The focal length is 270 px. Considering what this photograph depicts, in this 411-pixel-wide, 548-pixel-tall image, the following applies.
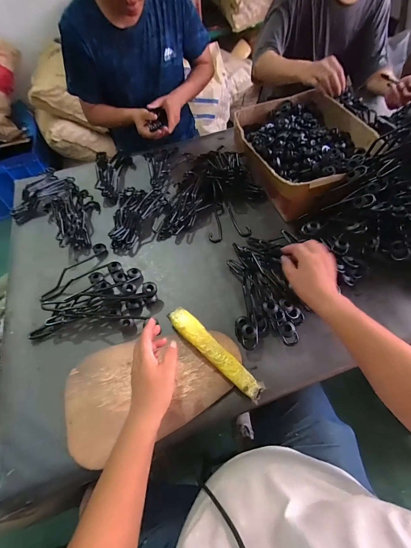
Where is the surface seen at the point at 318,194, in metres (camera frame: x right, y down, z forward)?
(0.282, -0.200, 0.683)

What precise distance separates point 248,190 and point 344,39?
0.739 m

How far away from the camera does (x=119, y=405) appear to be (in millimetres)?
530

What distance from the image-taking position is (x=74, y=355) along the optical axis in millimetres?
633

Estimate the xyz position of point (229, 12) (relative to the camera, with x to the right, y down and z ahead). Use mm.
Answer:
(120, -1331, 1392)

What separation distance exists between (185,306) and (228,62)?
72.50 inches

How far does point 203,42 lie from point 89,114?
1.520 feet

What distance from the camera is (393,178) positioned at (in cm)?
61.9

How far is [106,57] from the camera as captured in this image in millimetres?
838

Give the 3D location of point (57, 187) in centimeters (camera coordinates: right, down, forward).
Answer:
(-46.7, -27.3, 86.6)

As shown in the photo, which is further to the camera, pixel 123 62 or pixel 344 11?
pixel 344 11

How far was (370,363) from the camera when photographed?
41.3 centimetres

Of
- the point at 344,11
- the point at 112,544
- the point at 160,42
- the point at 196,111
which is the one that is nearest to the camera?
the point at 112,544

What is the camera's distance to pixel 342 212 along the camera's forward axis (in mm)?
679

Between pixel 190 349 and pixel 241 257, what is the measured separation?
266 millimetres

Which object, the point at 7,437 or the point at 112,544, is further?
the point at 7,437

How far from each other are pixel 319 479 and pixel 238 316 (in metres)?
0.315

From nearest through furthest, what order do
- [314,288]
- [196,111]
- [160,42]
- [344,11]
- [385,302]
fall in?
[314,288]
[385,302]
[160,42]
[344,11]
[196,111]

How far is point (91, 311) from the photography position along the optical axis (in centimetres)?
61.8

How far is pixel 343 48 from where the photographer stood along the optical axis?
3.373 feet

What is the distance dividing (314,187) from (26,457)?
84.3 centimetres

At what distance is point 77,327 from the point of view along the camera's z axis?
0.639m

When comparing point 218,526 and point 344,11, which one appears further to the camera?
point 344,11
